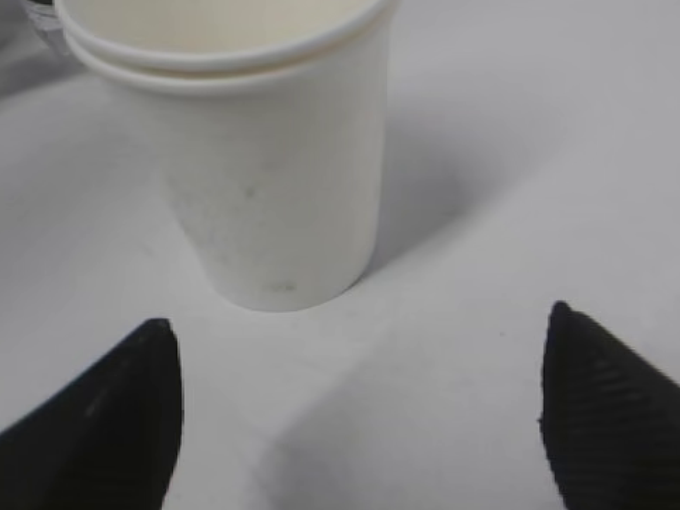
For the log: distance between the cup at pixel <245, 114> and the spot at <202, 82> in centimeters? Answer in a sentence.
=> The segment joining the cup at pixel <245, 114> and the spot at <202, 82> has a length of 1.1cm.
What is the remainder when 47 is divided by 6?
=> The remainder is 5, because 6 times 7 is 42 and 47 minus 42 is 5.
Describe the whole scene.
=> A white cup with a doubled rim stands on a pale, plain surface, with soft shadows around it. Two dark gripper fingers reach in from the lower corners, and part of a small object shows at the top left edge.
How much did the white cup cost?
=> The photo doesn't show what the cup cost, so I can't tell.
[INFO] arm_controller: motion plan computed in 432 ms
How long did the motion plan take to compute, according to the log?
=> According to the log, the motion plan took 432 ms to compute.
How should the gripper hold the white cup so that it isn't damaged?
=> Gently, without squeezing the sides
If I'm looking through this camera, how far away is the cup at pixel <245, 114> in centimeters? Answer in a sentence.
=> The cup at pixel <245, 114> has a depth from the camera of 12.8cm.
